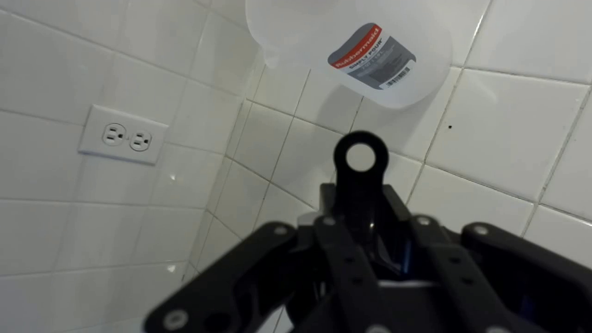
<question>If the arm was aimed at the translucent Rubbermaid pitcher but stopped at the wall outlet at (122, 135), on which side of its target did it miss, left or right?</question>
<answer>left</answer>
<question>Suppose the left side of the image were blacked out. Would the wall outlet be hidden?</question>
<answer>yes</answer>
